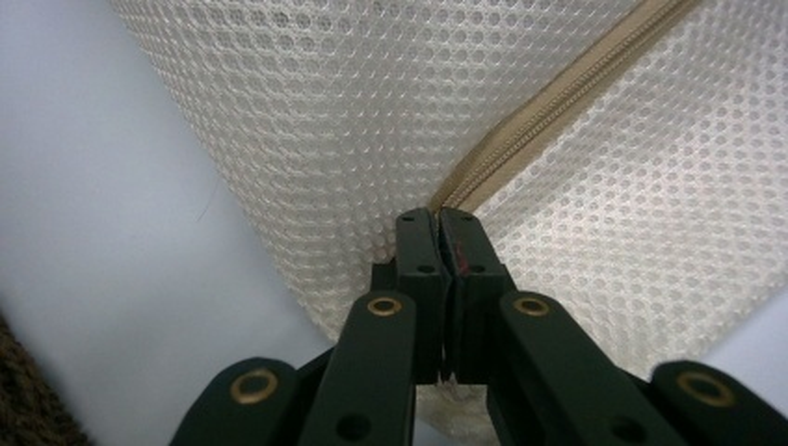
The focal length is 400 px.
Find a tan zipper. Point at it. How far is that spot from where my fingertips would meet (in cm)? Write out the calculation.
Where the fingertips would meet: at (430, 230), depth ≈ 11.2 cm
Tan zipper: at (515, 142), depth ≈ 9.7 cm
Forward = object depth − fingertip depth = 9.7 − 11.2 = -1.5 cm
Right of the fingertips ≈ 1.9 cm
Down from the fingertips ≈ -2.2 cm
Distance = √(forward² + right² + down²) = √((-1.5)² + 1.9² + (-2.2)²) = 3.3 cm
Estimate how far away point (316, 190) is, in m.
0.088
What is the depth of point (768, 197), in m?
0.103
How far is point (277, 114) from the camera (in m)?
0.081
